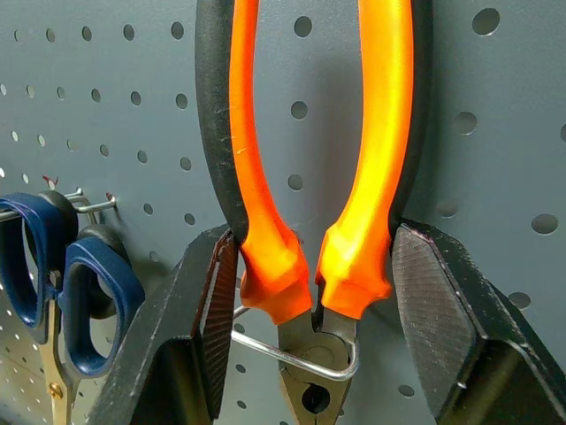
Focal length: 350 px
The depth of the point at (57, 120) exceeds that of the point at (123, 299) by 0.040m.
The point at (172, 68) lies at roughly 0.132m from the camera.
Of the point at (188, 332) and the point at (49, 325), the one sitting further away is the point at (49, 325).
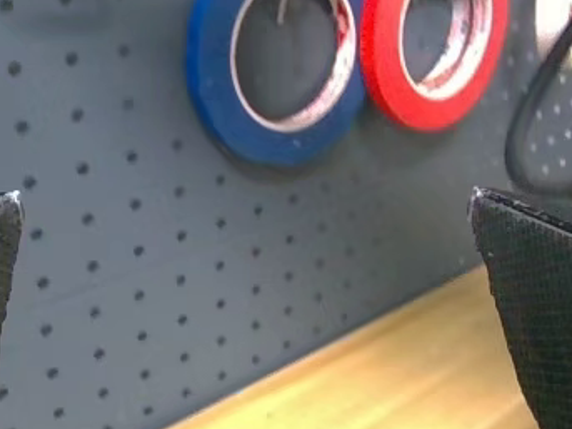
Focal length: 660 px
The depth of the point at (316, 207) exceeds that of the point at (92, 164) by 0.110m.
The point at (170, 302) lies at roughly 0.349m from the camera.
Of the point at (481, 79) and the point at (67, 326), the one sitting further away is the point at (481, 79).
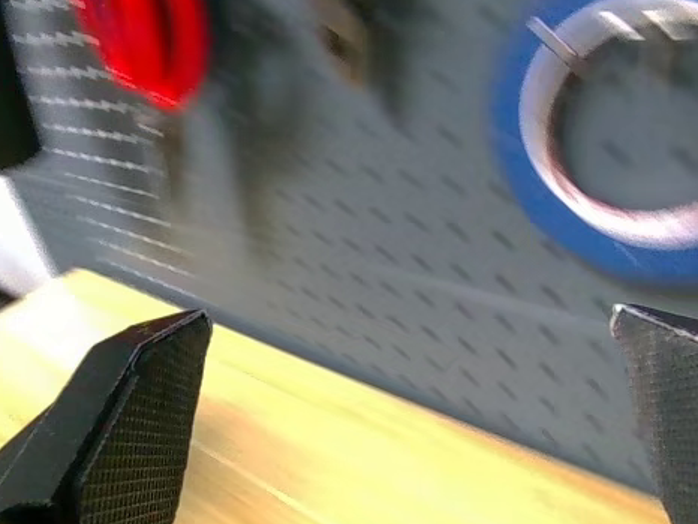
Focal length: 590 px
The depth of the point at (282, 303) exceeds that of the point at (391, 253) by 0.109m.
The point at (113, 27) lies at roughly 0.305m from the camera.
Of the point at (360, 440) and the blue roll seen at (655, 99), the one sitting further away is the point at (360, 440).
